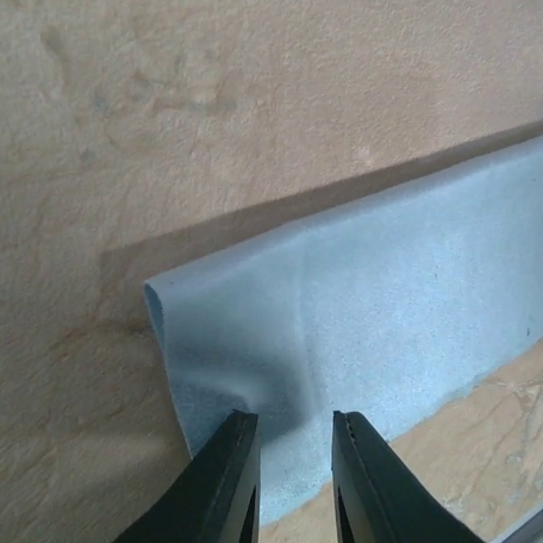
Determine whether the light blue cloth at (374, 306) is within 0.9 in of the end-effector fingertips. Return a boolean.
Answer: False
